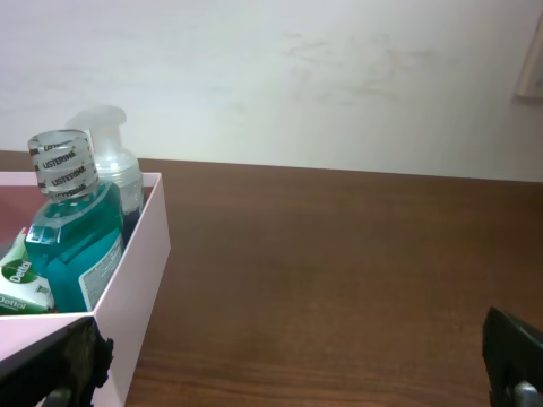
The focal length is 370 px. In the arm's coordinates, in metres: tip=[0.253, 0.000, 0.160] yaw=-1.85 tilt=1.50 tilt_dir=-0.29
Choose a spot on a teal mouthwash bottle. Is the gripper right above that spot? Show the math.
Teal mouthwash bottle: pixel (72, 243)
Going straight down, the gripper lands: below the picture
Error right in the picture ≈ -0.121 m
Error up in the picture ≈ 0.113 m
Picture right, in the arm's axes = (cos(yaw), sin(yaw)) = (cos(-1.85), sin(-1.85)) = (-0.276, -0.961)
Picture up, in the arm's axes = (-sin(yaw), cos(yaw)) = (0.961, -0.276)
Move = error right × picture right + error up × picture up = -0.121 × (-0.276, -0.961) + 0.113 × (0.961, -0.276) = (0.142, 0.085) m
Target = tip + move = (0.253, 0.000) + (0.142, 0.085) = (0.395, 0.085) m
Distance to move = √(0.142² + 0.085²) = 0.165 m
Lined up (within 0.02 m)? 0.165 ≥ 0.02, so no
